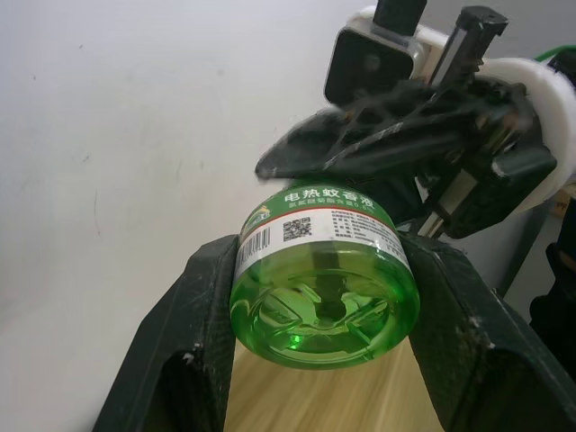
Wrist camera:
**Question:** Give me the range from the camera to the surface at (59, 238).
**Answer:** 0.271m

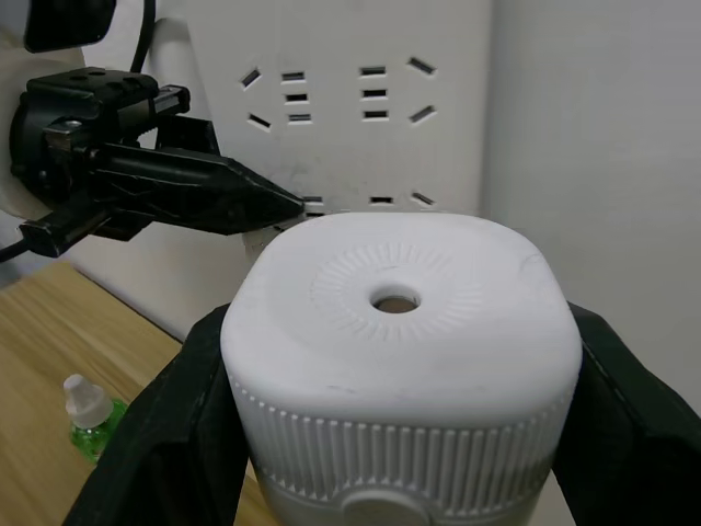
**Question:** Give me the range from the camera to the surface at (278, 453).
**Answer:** 0.064m

